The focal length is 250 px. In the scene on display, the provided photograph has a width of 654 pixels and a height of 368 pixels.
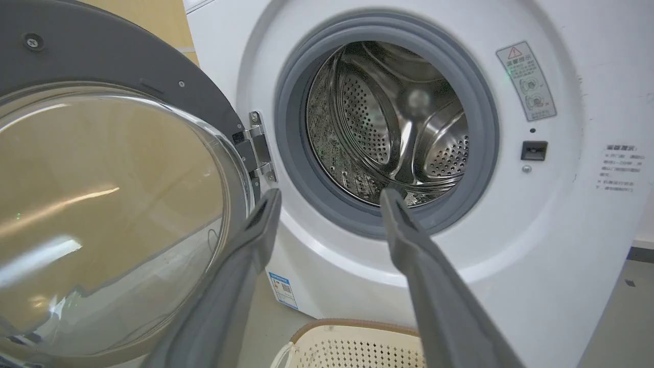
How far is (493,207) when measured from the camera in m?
0.311

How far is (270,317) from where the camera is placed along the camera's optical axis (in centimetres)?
69.9

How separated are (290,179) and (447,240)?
0.286 meters

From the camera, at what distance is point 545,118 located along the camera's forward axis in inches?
9.64

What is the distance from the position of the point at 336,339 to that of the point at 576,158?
0.480 m

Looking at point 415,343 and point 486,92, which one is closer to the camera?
point 486,92

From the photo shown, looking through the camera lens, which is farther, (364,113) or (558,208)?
(364,113)

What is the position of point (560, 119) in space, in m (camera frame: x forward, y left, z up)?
(0.239, -0.232, 0.062)

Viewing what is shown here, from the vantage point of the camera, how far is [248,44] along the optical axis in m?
0.384

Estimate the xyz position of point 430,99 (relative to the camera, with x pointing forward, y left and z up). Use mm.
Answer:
(641, -269, 210)

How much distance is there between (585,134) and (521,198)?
93mm

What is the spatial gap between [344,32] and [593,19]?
0.771 feet

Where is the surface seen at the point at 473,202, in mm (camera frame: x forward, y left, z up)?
(320, -191, -26)

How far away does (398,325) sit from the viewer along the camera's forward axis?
45.3 cm

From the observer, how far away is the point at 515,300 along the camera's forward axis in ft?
1.077

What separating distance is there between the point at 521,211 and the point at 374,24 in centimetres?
28.3

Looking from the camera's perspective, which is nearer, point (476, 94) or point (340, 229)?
point (476, 94)

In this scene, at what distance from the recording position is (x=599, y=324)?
28.6cm

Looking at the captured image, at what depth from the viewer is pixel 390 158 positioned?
761mm

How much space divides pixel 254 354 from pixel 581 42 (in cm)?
77.9

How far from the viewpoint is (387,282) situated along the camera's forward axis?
44.2cm

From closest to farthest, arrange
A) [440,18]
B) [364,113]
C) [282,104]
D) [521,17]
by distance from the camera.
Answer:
[521,17] → [440,18] → [282,104] → [364,113]

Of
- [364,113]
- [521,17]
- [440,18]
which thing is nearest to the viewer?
[521,17]
